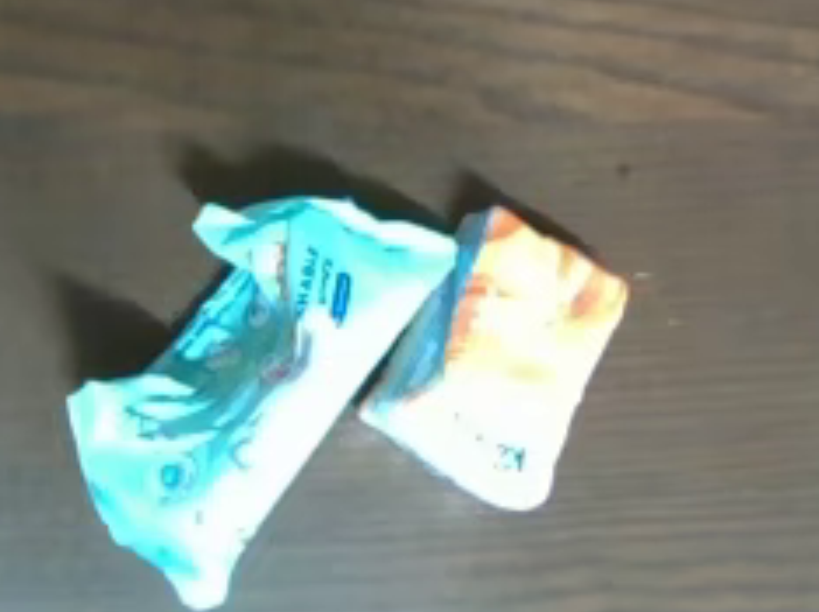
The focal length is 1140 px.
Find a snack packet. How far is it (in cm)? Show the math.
Position in the image: (197, 431)
Endpoints: (118, 540), (350, 202)
Apparent span = sqrt((350 - 118)^2 + (540 - 202)^2) = 410 px
Real span: about 10.8 cm
Depth = focal length * real span / apparent span = 1140 * 10.8 / 410 = 30.0 cm
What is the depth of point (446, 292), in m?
0.334
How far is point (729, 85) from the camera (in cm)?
40.1
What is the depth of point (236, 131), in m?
0.358
